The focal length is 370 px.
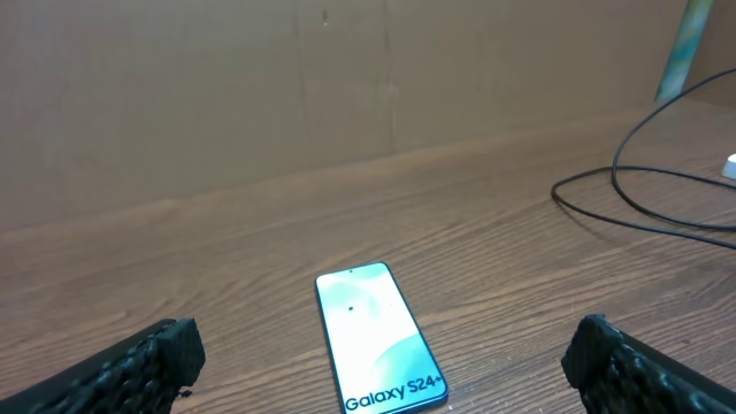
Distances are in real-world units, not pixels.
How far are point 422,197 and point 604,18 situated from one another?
0.56 meters

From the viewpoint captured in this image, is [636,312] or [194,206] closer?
[636,312]

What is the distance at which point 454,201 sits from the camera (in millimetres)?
505

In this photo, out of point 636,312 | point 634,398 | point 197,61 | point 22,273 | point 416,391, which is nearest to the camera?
point 634,398

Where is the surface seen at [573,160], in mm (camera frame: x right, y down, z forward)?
(332, -78, 602)

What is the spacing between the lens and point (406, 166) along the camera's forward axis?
621 mm

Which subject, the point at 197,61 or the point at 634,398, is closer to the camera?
the point at 634,398

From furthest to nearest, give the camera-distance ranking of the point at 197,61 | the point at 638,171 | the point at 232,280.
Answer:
1. the point at 638,171
2. the point at 197,61
3. the point at 232,280

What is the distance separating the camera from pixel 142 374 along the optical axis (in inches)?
2.87

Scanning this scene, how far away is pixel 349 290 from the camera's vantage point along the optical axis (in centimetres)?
35.3

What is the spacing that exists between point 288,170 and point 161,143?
0.622 ft

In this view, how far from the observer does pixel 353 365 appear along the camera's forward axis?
0.28m

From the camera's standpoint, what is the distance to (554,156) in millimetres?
616

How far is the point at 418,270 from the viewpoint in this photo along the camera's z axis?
1.264 ft

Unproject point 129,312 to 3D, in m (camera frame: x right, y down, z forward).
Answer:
(-0.232, 0.101, 0.358)

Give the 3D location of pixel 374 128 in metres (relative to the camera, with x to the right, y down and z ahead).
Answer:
(0.010, -0.139, 0.648)

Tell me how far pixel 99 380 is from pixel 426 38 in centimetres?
64.9

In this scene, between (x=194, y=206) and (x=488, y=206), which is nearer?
(x=488, y=206)

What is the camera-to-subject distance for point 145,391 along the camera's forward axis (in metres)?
0.07

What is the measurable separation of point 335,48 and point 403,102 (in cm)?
14.8

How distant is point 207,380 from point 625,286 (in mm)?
374

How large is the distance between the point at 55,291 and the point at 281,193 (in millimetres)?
284

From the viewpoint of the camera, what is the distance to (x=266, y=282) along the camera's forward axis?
0.38 m
